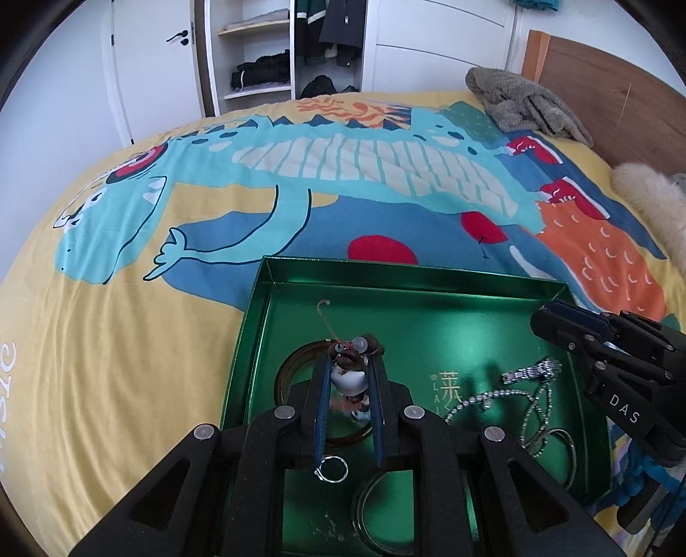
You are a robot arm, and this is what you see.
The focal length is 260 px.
**Question:** What is the distance between the camera and the spot at pixel <482, 208>?
(A) 7 cm
(B) 29 cm
(C) 14 cm
(D) 3 cm
**Answer:** (B) 29 cm

**Question:** Can you tell if the spot at pixel <197, 91> is closer to the camera than the spot at pixel <237, 451>?
(A) No
(B) Yes
**Answer:** (A) No

**Question:** Depth estimate for the spot at pixel <222, 450>, please.
(A) 2 cm
(B) 3 cm
(C) 6 cm
(D) 4 cm
**Answer:** (C) 6 cm

**Question:** Determine whether the spot at pixel <196, 98> is located at a distance greater than 300 cm from the camera.
(A) Yes
(B) No
**Answer:** (B) No

